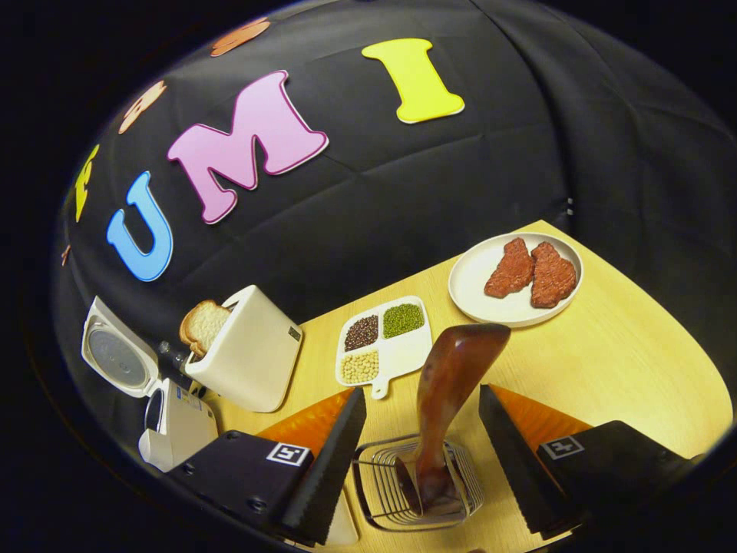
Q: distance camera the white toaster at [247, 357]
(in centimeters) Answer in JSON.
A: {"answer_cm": 33.9}
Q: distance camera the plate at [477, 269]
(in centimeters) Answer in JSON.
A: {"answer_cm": 36.8}
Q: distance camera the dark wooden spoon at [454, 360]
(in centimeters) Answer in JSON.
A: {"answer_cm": 8.0}
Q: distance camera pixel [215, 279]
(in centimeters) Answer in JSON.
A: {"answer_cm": 57.8}
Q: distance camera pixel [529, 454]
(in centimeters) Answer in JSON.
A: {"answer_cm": 5.1}
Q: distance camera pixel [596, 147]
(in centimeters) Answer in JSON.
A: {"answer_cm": 32.7}
